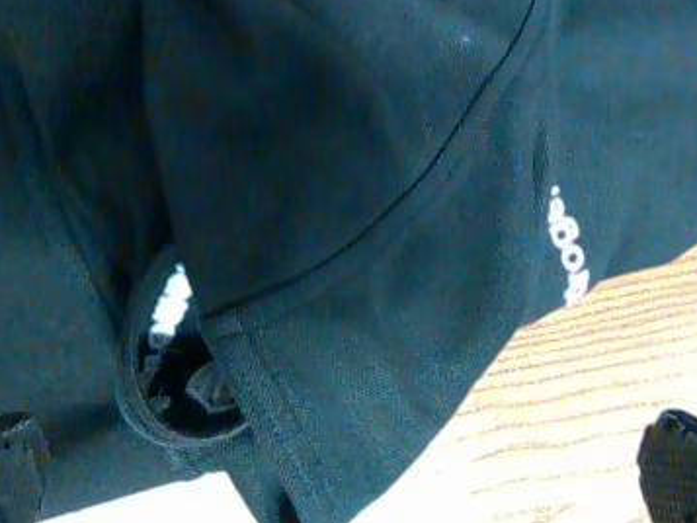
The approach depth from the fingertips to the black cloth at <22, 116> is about 10.1cm.
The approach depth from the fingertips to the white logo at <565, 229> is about 11.9cm.
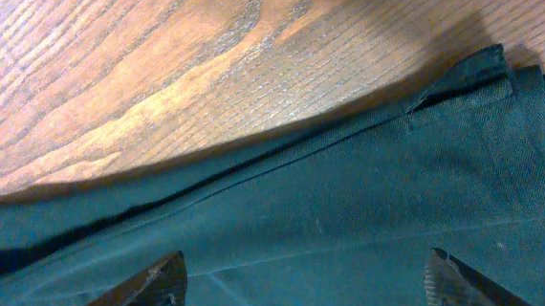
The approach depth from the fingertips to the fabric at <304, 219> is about 9.4cm.
